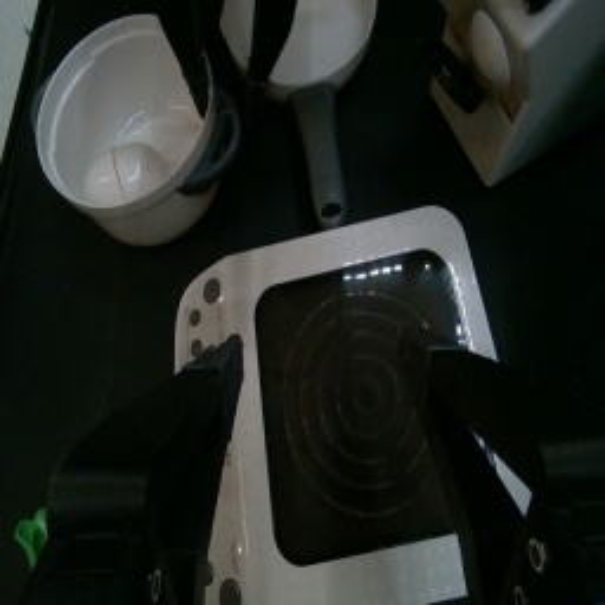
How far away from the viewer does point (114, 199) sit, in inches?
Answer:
9.1in.
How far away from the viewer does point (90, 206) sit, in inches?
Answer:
8.1in.
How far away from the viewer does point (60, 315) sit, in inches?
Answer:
9.7in.
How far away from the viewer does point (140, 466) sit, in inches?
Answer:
2.8in.
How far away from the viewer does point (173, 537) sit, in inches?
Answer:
4.0in.
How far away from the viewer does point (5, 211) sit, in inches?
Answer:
10.7in.
